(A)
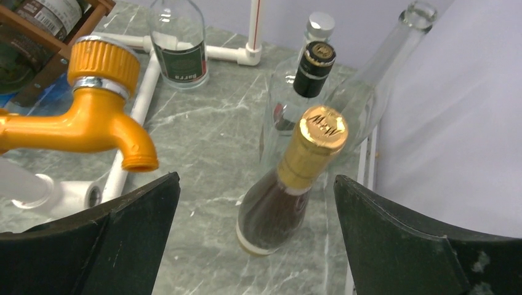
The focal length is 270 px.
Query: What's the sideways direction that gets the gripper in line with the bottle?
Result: left
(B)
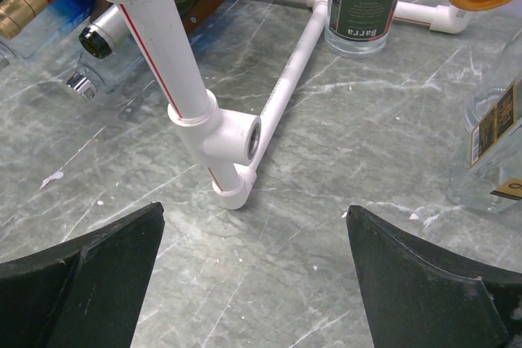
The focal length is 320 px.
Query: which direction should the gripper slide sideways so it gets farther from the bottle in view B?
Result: left
